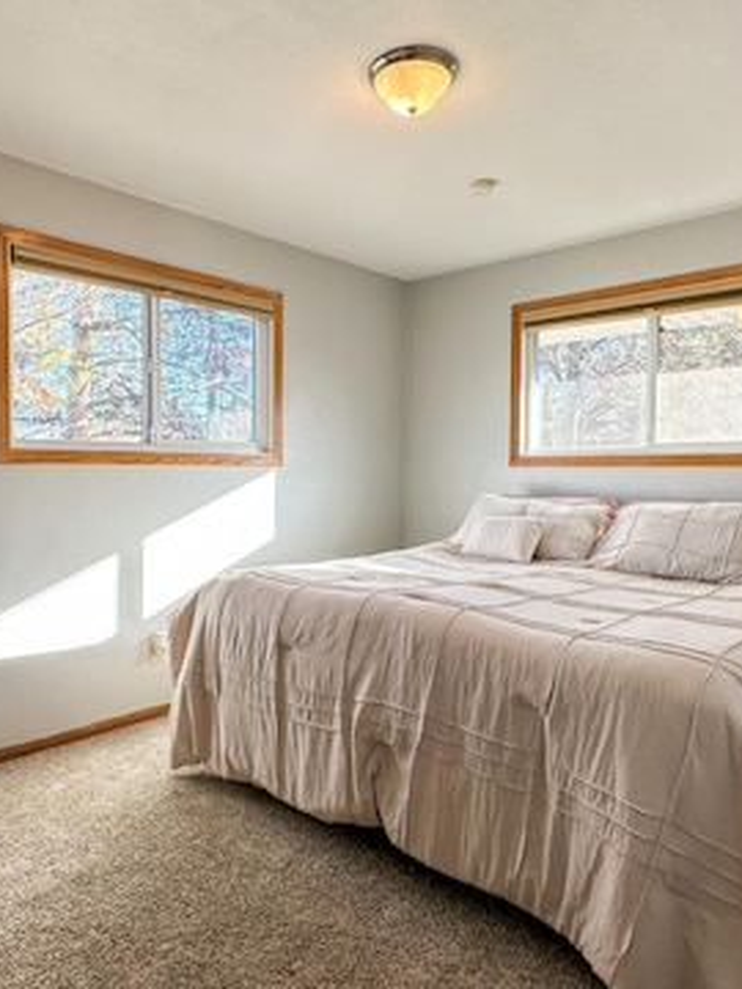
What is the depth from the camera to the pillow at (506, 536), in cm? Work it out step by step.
Opposite edges: (463, 535), (541, 540)
Physical size parallel to the image plane ≈ 35.9 cm
Apparent size = √((541 − 463)² + (540 − 535)²) = 78 px
Focal length ≈ 710 px
Distance = focal length × physical size / apparent size = 710 × 35.9 / 78 = 326.8 cm
